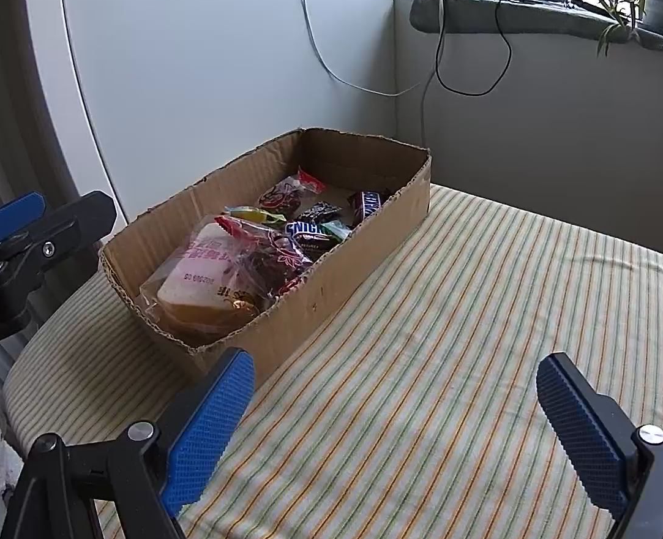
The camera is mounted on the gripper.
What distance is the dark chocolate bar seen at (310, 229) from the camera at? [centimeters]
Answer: 27.7
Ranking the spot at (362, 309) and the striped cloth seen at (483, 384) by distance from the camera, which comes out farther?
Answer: spot at (362, 309)
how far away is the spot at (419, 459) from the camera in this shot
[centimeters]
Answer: 18.1
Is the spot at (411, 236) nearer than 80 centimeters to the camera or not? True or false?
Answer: True
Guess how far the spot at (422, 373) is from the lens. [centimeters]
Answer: 22.5
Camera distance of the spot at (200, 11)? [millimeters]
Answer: 338
